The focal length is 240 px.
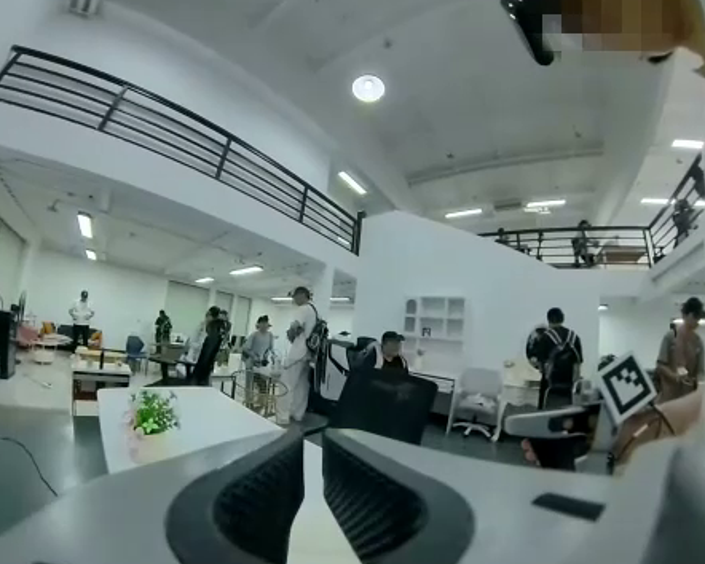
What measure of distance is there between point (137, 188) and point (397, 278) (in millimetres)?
3889

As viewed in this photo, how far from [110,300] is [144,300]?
2.844 feet

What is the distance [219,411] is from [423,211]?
8304 mm

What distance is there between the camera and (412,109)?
472.4cm

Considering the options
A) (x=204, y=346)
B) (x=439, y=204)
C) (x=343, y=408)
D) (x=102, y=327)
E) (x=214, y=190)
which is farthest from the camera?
(x=439, y=204)

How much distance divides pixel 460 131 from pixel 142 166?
20.314ft

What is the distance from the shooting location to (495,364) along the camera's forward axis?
3144 millimetres

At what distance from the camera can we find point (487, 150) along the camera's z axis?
18.212 feet

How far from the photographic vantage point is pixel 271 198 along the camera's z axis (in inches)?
138.05

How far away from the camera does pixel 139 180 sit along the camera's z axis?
1.80m

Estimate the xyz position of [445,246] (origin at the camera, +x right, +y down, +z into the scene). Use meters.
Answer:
(1.529, -0.595, 3.919)

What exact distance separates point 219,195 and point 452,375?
3.96 m

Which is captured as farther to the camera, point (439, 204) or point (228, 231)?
point (439, 204)

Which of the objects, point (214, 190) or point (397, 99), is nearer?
point (214, 190)

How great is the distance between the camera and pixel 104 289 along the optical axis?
156.54 inches

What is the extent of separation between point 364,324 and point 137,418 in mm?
3983

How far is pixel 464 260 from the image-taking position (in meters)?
3.73

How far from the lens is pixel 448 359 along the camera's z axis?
341.5cm

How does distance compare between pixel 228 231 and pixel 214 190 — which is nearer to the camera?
pixel 214 190

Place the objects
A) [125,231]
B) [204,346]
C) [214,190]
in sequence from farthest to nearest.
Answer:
[125,231]
[214,190]
[204,346]

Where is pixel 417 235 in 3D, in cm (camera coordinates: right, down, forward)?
(113.0, -82.2, 421.2)

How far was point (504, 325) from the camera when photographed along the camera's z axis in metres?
3.24

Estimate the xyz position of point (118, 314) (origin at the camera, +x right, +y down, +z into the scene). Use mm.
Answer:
(-5739, 692, 4210)
